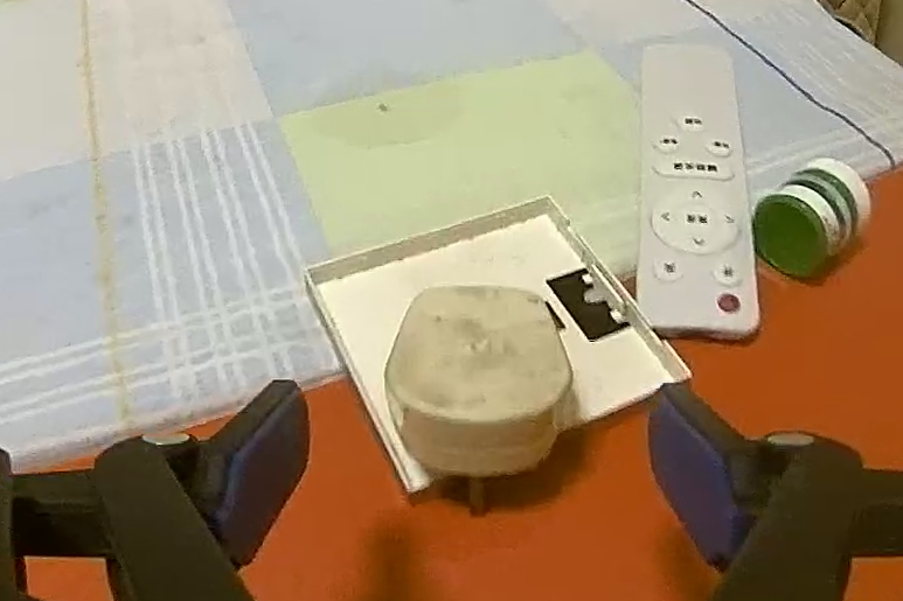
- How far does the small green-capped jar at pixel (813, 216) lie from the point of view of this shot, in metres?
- 0.269 m
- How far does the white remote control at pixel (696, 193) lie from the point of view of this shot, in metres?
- 0.296 m
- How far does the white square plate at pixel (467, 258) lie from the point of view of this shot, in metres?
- 0.286 m
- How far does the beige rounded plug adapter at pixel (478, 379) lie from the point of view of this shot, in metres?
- 0.200 m
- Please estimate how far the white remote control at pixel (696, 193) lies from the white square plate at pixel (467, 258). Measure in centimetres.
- 8.2 cm
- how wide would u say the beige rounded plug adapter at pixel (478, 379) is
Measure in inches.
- 1.7 in
